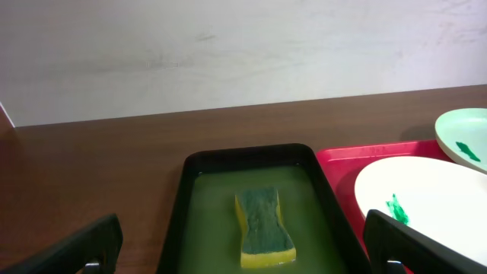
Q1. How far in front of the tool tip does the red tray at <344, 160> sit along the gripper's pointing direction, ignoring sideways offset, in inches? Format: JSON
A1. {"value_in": 10.5}

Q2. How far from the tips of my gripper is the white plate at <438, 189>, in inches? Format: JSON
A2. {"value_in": 13.6}

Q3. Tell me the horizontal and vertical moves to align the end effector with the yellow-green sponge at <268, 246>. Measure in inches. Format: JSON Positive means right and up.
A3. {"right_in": 0.9, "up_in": -5.2}

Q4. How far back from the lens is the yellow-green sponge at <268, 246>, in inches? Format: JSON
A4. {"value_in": 9.7}

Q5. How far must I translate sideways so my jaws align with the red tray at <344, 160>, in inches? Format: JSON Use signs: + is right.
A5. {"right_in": 6.3}

